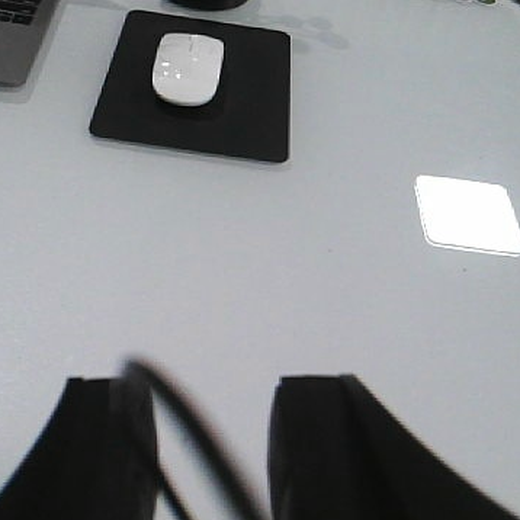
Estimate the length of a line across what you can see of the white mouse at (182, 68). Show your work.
True size ≈ 5.6 cm
Opposite edges: (155, 64), (219, 75)
Size in pixels = √((219 - 155)² + (75 - 64)²) = 65 px
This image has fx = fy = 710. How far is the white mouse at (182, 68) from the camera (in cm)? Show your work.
Distance from the camera = focal length × true size / size in pixels = 710 × 5.6 / 65 = 61.2 cm
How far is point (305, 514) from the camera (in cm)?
8.8
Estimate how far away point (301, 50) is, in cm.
70.0
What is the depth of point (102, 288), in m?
0.466
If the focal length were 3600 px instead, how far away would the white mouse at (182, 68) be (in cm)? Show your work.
Distance from the camera = focal length × true size / size in pixels = 3600 × 5.6 / 65 = 310.2 cm
